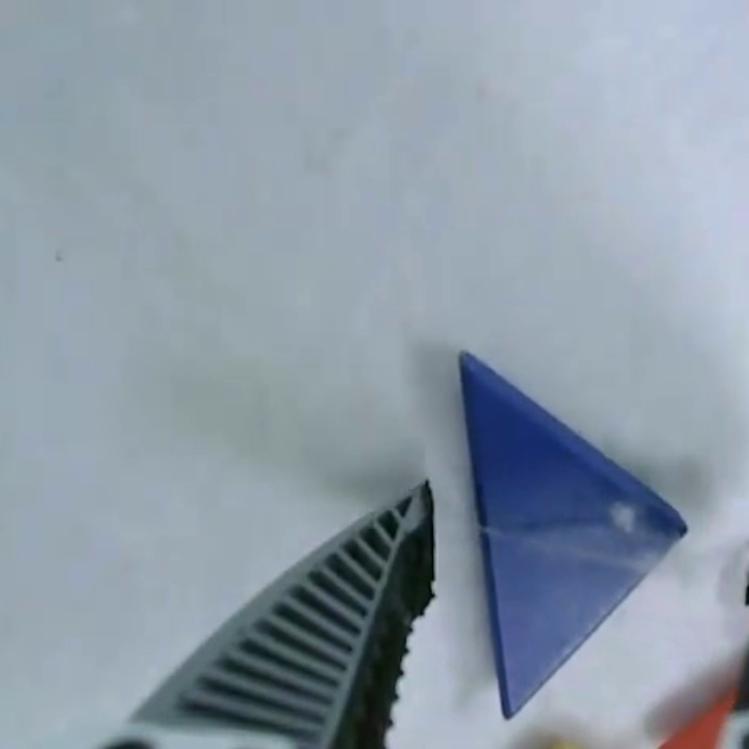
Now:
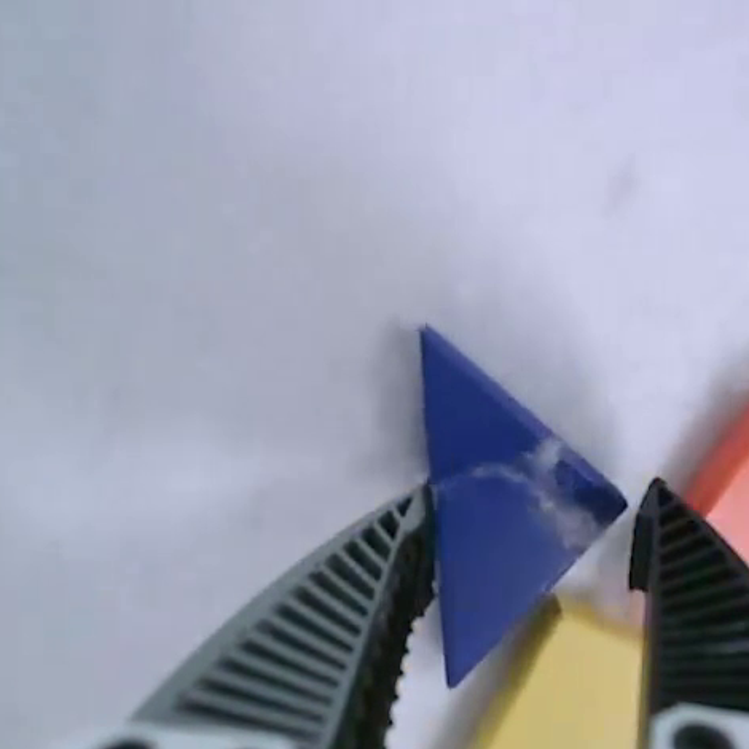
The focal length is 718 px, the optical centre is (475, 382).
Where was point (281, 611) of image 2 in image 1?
on the gripper
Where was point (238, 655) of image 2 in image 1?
on the gripper
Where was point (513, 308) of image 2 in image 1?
[662, 472]
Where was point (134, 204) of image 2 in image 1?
[331, 266]
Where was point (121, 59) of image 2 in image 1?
[371, 119]
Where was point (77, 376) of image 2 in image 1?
[208, 415]
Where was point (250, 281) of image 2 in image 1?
[420, 373]
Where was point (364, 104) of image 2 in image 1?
[595, 241]
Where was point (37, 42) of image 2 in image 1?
[287, 69]
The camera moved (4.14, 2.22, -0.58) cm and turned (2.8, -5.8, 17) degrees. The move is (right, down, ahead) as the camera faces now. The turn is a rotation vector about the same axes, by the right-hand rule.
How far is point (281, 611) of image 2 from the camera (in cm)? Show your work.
Same point in image 1: it moves with the camera, so can't triangulate
Estimated depth: about 9.2 cm
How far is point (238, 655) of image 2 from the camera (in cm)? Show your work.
Same point in image 1: it moves with the camera, so can't triangulate
Estimated depth: about 8.6 cm
